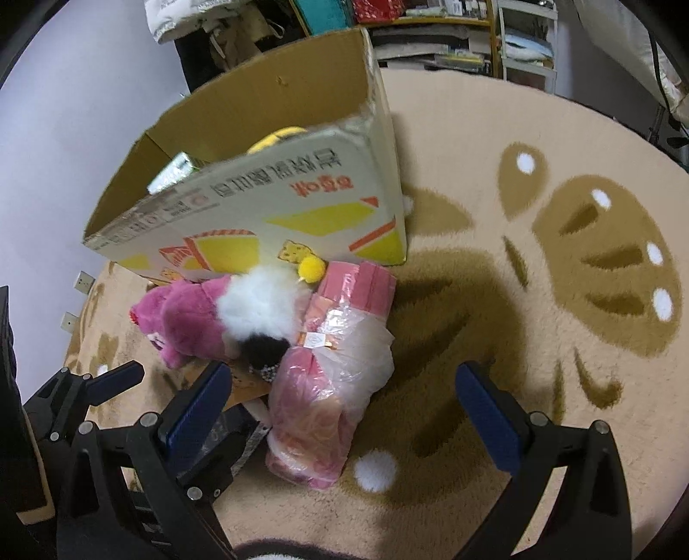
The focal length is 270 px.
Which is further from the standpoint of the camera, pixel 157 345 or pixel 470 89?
pixel 470 89

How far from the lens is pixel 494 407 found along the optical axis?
0.236 feet

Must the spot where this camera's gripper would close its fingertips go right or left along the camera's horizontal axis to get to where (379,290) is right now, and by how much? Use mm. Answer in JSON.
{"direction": "right", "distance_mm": 19}

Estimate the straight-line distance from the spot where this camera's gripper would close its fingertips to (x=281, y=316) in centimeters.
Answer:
4.1

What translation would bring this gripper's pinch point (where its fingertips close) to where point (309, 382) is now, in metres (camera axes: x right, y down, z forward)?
(-0.019, 0.015, 0.007)

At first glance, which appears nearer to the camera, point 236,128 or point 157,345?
point 157,345

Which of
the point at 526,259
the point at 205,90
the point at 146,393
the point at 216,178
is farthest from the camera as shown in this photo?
the point at 146,393

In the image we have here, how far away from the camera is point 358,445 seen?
0.14 meters

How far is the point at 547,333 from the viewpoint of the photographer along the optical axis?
0.12m

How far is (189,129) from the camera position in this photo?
8.00 inches

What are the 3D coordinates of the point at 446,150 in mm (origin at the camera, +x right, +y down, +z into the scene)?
(91, -120, 200)

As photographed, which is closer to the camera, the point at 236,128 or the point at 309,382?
the point at 309,382

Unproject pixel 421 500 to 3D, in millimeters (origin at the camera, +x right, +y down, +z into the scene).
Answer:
(45, 123, 110)

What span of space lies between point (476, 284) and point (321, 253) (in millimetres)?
97

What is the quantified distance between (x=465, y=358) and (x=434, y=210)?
0.344ft

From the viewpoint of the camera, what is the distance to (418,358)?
0.14 metres

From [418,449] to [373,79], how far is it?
18.4 centimetres

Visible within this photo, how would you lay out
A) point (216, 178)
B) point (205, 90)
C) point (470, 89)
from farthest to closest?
1. point (470, 89)
2. point (205, 90)
3. point (216, 178)

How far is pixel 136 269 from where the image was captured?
188mm

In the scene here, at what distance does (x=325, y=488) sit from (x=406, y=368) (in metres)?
0.09

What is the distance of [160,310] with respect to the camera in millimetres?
172

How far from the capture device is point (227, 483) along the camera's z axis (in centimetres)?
9.3

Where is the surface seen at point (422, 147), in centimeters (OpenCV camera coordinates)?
(7.1, -12.5, 20.9)

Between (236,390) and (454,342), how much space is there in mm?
132

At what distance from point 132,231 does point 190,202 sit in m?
0.07

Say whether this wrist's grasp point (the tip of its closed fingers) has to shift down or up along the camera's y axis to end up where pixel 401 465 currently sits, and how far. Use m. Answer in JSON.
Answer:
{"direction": "down", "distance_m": 0.066}

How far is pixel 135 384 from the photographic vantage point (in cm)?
14.7
